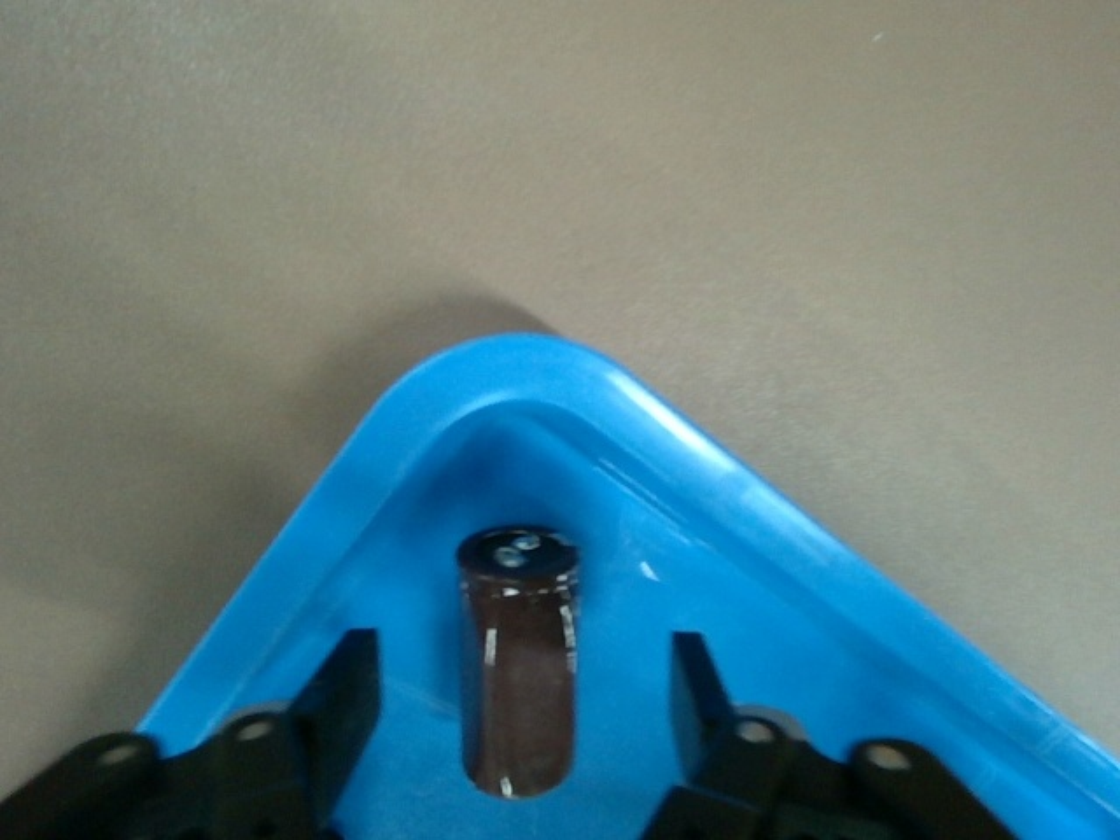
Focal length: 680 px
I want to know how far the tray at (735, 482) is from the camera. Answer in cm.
about 14.6cm
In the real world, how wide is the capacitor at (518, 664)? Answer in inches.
about 1.0in
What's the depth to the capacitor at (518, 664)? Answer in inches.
about 6.0in
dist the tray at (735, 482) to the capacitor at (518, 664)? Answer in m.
about 0.064m
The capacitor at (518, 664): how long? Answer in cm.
about 6.3cm
